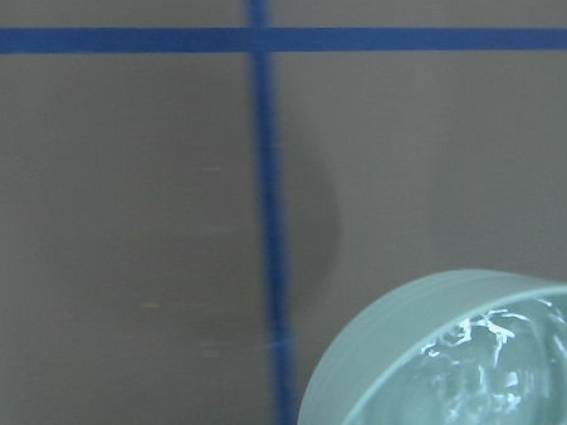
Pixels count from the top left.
- What is the distance between the camera and the spot at pixel (27, 47), in cm? Return JSON.
- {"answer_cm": 22.8}
- What's the range from the camera to the spot at pixel (357, 103), in cm? Return JSON.
- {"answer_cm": 26.1}
- Give me the range from the camera to the spot at pixel (143, 381). I need it in cm. Return JSON.
- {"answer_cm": 26.7}
- Camera distance of the spot at pixel (382, 282), in cm? Return JSON.
- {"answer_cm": 28.1}
- What's the camera depth reading for the spot at pixel (187, 325), in cm? Return JSON.
- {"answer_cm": 26.6}
